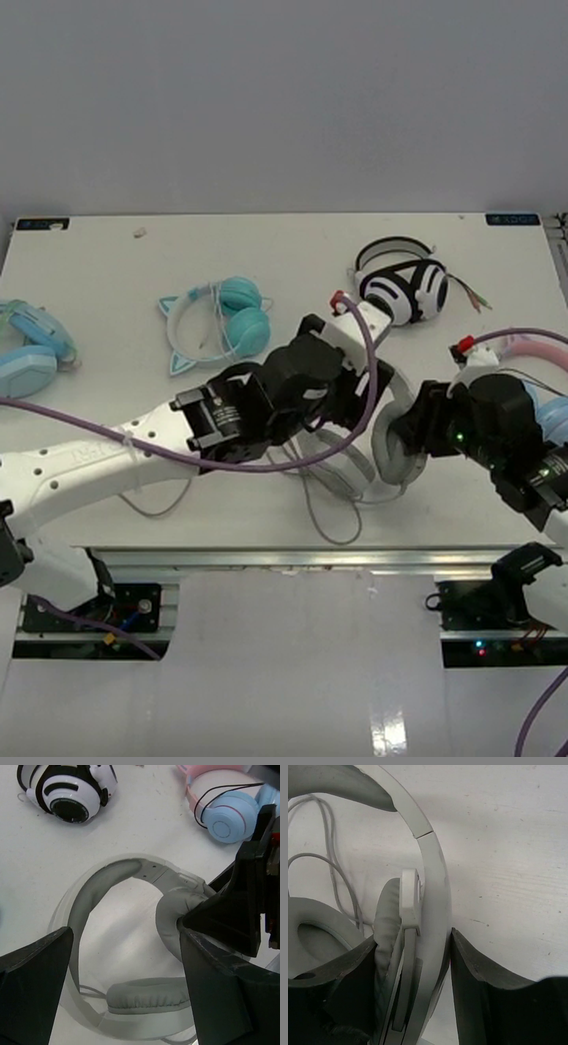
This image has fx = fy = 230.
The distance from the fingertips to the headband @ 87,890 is 7.1 cm.
